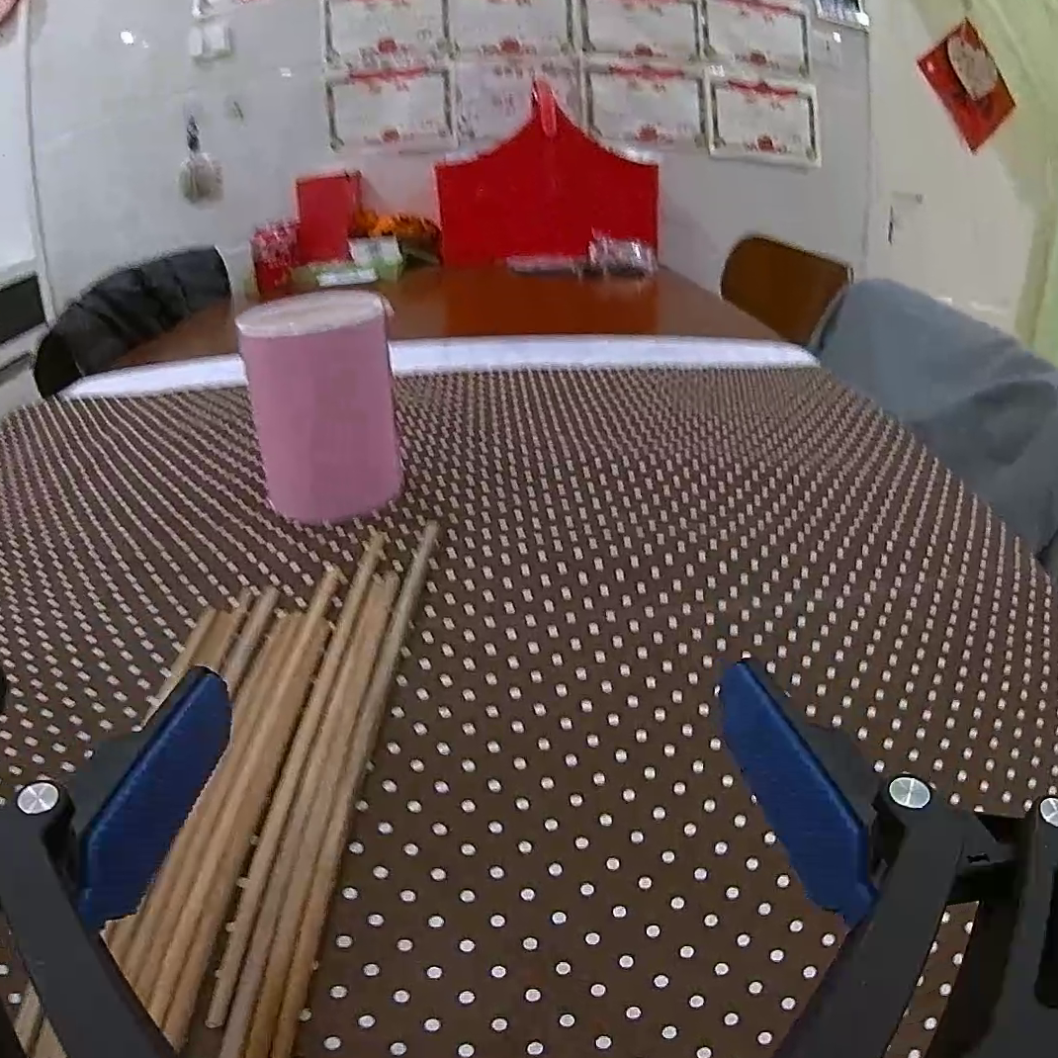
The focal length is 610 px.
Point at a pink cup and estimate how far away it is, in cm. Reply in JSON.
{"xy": [320, 379], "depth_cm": 29.2}
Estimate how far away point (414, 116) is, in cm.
111.3
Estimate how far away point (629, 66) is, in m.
1.04
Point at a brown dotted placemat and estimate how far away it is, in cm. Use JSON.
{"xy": [573, 941], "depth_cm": 13.3}
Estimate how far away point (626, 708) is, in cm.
21.0
